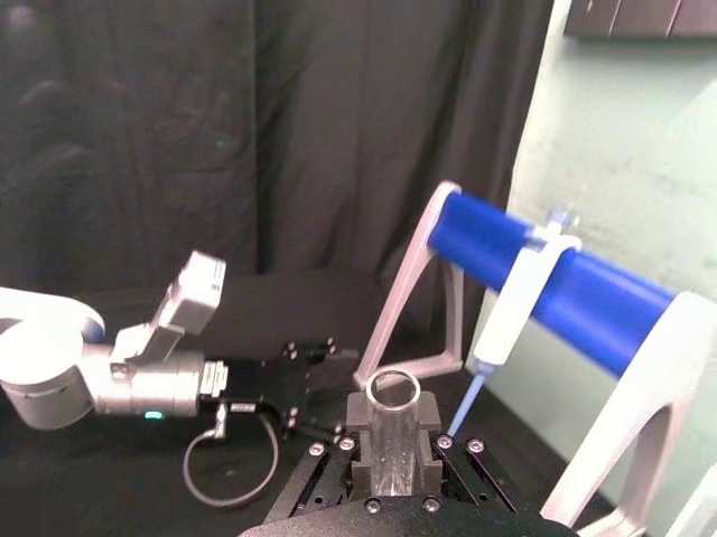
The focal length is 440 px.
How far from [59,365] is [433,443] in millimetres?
316

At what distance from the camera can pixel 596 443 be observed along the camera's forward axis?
0.32 metres

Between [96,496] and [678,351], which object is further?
[96,496]

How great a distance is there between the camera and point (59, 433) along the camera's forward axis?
0.46 metres

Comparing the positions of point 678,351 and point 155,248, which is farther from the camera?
point 155,248

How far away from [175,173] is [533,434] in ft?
2.08

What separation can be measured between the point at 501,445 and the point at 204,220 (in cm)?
56.5

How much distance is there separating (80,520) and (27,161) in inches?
19.57

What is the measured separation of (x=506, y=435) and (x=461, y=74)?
0.60 m

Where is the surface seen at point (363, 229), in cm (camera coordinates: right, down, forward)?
(1.2, -7.9, 88.1)

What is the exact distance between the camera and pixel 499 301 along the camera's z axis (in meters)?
0.38

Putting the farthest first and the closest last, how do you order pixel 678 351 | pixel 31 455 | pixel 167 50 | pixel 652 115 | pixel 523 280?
pixel 652 115 → pixel 167 50 → pixel 31 455 → pixel 523 280 → pixel 678 351

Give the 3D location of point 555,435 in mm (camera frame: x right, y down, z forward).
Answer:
(400, 337, 887)

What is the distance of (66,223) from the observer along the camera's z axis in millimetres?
677

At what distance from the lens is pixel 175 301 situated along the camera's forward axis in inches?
11.38

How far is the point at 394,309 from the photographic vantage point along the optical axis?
0.54 meters

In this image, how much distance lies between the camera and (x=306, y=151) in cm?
76.6

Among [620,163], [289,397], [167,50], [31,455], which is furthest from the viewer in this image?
[620,163]

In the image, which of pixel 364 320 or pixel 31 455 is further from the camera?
pixel 364 320

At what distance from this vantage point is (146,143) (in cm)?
65.8

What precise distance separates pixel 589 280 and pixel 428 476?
272mm

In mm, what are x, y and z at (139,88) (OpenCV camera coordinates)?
(-309, -257, 621)

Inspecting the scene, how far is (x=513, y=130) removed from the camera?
814 millimetres
